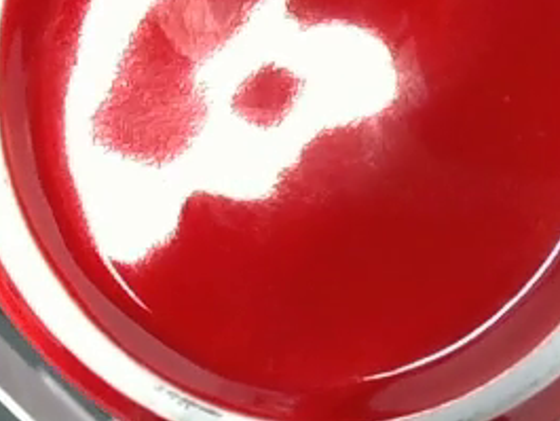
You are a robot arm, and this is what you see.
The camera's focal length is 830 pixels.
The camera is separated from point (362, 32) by 8.6 cm.
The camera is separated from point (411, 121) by 8.7 cm.
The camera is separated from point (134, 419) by 9.5 cm.
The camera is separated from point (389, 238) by 8.9 cm.
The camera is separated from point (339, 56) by 8.7 cm.
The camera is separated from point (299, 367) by 9.2 cm.
